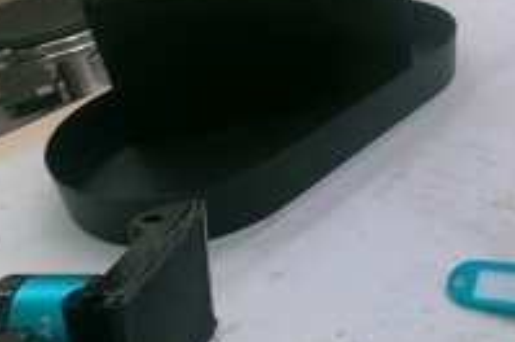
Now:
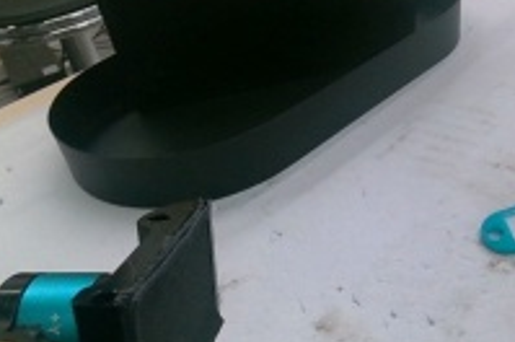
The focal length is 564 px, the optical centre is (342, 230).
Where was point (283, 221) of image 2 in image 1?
[281, 262]
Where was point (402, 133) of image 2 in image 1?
[400, 169]
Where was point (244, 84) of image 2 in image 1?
[241, 118]
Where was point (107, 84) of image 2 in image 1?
[104, 117]
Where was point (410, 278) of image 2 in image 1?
[410, 323]
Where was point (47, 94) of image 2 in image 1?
[44, 126]
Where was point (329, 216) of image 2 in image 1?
[328, 256]
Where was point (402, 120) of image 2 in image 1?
[399, 156]
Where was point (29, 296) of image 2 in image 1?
on the gripper
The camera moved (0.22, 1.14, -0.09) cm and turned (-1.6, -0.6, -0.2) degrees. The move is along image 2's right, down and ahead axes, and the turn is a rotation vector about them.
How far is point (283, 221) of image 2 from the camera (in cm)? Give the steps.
Match in image 1: (281, 262)
Lens distortion: small
Without the rotation = (281, 262) rotated by (1.6, 0.6, 0.2) degrees = (287, 246)
Parallax in y = 246 - 221 = 25 px
Pixels from centre = 246 - 230 = 16 px
Depth = (focal length * move down - pixels from centre * move ahead) / parallax = (564 * 1.14 - 16 * (-0.09)) / 25 = (642.96 - (-1.44)) / 25 = 644.4 / 25 = 25.8 cm
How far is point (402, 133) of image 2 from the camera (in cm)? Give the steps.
Match in image 1: (400, 169)
Lens distortion: small
Without the rotation = (400, 169) rotated by (1.6, 0.6, 0.2) degrees = (406, 153)
Parallax in y = 153 - 133 = 20 px
Pixels from centre = 153 - 230 = -77 px
Depth = (focal length * move down - pixels from centre * move ahead) / parallax = (564 * 1.14 - (-77) * (-0.09)) / 20 = (642.96 - 6.93) / 20 = 636.03 / 20 = 31.8 cm
